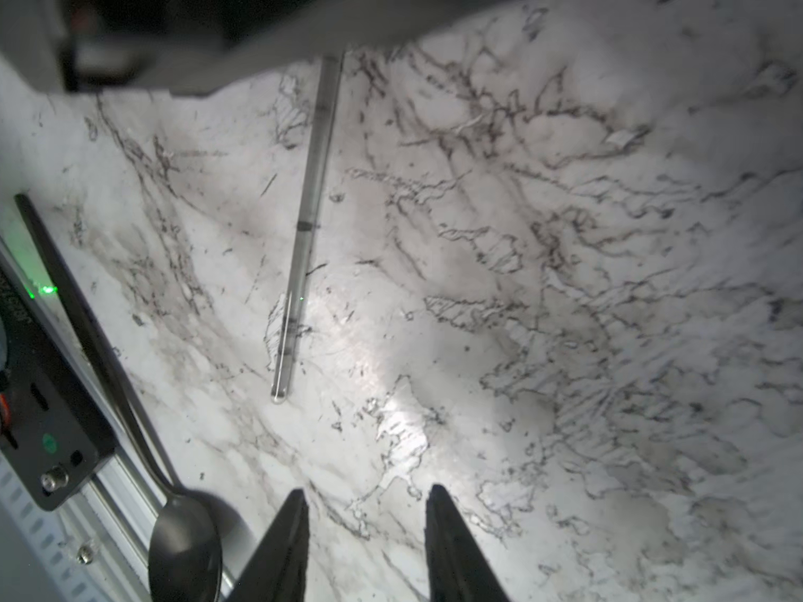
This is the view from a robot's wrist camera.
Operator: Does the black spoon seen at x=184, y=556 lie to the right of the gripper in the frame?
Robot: No.
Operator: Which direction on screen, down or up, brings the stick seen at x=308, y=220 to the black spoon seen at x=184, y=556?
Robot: Down.
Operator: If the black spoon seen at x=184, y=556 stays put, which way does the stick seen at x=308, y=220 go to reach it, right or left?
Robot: Left.
